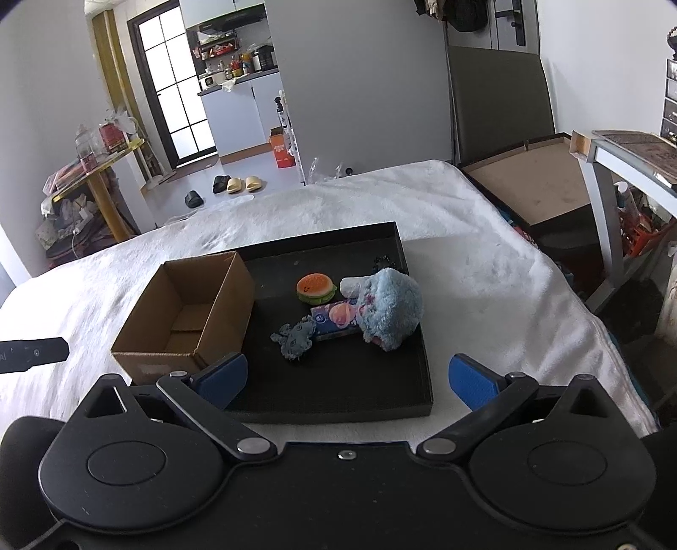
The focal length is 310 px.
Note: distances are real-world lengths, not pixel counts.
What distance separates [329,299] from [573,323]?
0.354m

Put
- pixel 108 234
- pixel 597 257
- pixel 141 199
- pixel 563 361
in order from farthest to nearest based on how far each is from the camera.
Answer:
pixel 141 199 > pixel 108 234 > pixel 597 257 > pixel 563 361

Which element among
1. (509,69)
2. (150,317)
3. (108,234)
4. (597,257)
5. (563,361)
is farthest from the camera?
(108,234)

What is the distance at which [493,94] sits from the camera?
750 millimetres

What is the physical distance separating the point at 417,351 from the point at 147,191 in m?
3.226

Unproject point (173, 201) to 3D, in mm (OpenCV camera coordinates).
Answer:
(-1409, -627, 2236)

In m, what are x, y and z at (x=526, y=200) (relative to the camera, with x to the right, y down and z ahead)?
(0.403, -0.175, 0.613)

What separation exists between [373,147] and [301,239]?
1.301m

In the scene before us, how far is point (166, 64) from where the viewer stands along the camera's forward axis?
2.258 m

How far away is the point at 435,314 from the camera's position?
1.357 feet

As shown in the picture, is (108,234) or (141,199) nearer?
(108,234)

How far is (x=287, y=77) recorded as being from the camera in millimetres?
1350

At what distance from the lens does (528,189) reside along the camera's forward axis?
63.5 cm

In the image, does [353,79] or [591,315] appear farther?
[353,79]

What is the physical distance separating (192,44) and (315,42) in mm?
1991

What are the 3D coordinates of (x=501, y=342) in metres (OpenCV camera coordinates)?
(0.193, 0.081, 0.357)

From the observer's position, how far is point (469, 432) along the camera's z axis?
0.061m

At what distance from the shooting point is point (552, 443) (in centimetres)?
5.0

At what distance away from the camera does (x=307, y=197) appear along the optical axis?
0.776 metres

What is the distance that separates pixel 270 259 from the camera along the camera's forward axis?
1.923 ft

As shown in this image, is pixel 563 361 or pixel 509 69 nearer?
pixel 563 361

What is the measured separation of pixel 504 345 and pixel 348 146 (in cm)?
153.2

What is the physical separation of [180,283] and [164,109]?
3195mm
